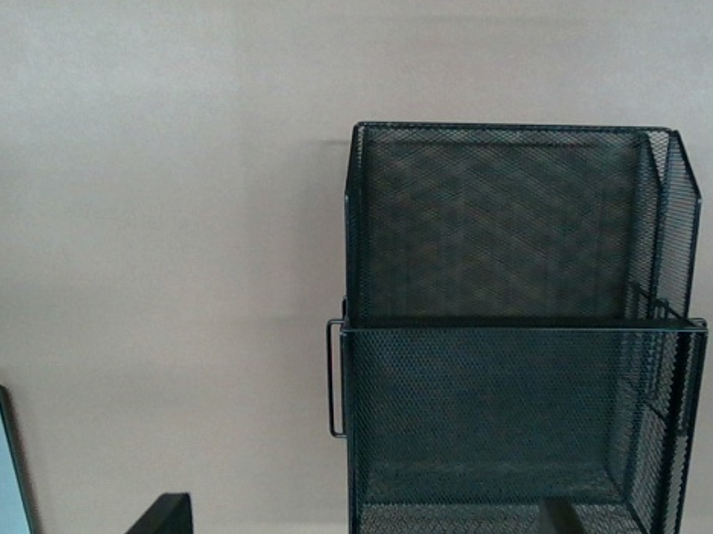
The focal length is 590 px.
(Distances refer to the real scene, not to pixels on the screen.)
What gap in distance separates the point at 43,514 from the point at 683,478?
23.73 inches

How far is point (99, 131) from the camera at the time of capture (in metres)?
0.532

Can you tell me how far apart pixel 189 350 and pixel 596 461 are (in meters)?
0.408

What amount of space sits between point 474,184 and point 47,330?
41.6cm

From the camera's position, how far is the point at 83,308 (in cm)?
56.5

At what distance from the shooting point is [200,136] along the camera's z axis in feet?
1.727

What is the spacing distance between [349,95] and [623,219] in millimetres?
263

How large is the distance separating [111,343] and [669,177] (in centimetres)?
50.5

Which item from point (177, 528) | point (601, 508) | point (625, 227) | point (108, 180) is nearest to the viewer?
point (177, 528)

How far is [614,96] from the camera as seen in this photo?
0.491 meters

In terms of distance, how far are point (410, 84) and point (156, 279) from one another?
28.6 centimetres

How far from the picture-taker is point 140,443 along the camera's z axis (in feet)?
1.933

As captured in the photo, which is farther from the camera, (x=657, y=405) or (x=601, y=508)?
(x=601, y=508)

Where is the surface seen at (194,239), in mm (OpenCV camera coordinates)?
(-144, -24, 545)

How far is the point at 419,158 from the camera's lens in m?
0.511

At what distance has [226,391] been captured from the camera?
571 millimetres

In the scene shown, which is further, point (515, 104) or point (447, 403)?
point (447, 403)

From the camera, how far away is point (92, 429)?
59.0 centimetres

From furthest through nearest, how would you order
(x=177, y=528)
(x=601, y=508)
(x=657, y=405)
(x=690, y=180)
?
(x=601, y=508)
(x=657, y=405)
(x=690, y=180)
(x=177, y=528)

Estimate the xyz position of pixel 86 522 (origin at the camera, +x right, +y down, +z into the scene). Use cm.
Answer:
(-27.5, 26.2, 61.2)

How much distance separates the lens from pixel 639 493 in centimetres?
46.3

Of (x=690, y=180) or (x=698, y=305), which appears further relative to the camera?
(x=698, y=305)

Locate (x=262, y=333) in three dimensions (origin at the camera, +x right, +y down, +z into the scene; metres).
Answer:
(-0.086, 0.063, 0.557)
